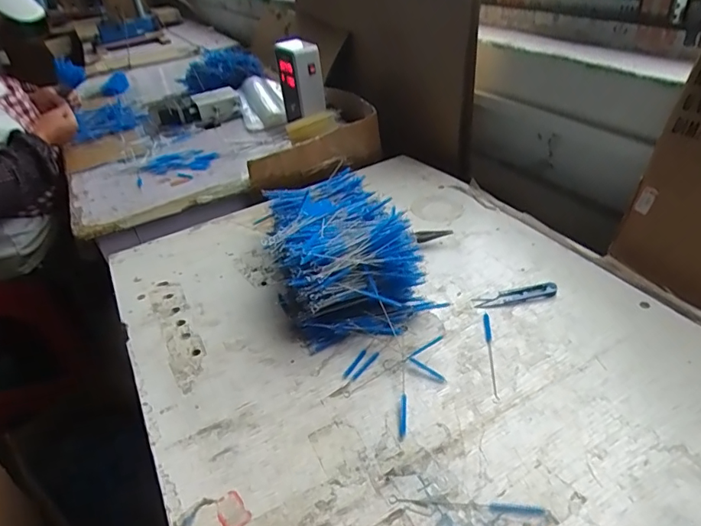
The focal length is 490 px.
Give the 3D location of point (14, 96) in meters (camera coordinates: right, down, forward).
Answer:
(-0.788, -0.390, 1.144)

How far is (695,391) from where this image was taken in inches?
18.98

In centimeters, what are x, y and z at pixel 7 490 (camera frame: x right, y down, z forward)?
(-62.3, 41.3, 88.5)

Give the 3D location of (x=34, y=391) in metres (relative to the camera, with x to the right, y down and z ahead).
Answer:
(-0.875, 0.357, 1.351)

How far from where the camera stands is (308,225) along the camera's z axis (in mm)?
641

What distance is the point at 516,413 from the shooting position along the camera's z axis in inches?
18.96

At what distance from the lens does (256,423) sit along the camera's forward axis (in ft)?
1.67

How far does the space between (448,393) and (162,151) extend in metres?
0.95

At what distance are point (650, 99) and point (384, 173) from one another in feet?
1.54

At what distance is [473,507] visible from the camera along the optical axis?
413 mm

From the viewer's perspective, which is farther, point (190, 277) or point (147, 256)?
point (147, 256)

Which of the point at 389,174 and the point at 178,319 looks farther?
the point at 389,174

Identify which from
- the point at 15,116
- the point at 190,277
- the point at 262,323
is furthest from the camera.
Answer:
the point at 15,116

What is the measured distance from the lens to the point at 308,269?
57.1 centimetres

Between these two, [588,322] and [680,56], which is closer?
[588,322]

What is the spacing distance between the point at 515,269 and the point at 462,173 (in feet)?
1.18

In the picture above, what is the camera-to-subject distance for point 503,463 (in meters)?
0.44

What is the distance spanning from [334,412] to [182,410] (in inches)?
6.66

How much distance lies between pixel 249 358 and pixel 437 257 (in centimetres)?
30.6

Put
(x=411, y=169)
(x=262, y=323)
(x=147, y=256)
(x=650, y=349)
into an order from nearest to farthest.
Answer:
(x=650, y=349), (x=262, y=323), (x=147, y=256), (x=411, y=169)

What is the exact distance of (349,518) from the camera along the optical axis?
0.42 metres

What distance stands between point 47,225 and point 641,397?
49.32 inches

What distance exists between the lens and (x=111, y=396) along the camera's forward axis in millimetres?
1399
